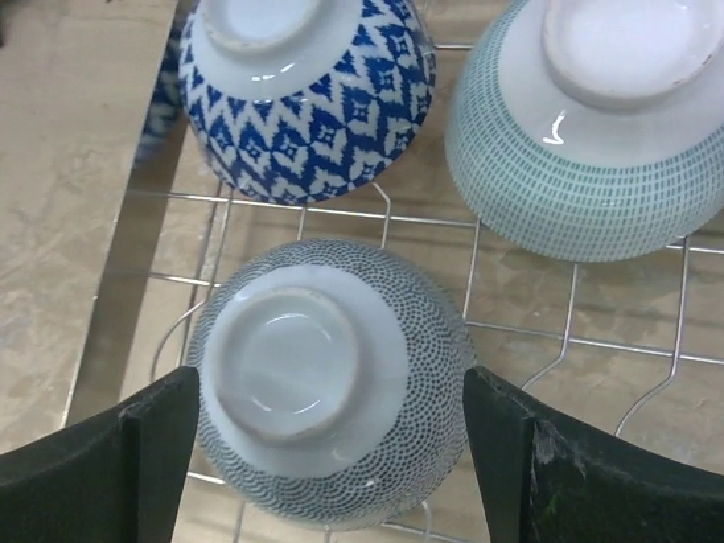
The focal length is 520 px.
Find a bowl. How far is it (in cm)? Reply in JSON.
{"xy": [330, 353], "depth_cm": 15.7}
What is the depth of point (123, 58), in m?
0.339
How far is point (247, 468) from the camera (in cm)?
16.9
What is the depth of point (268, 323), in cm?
16.5
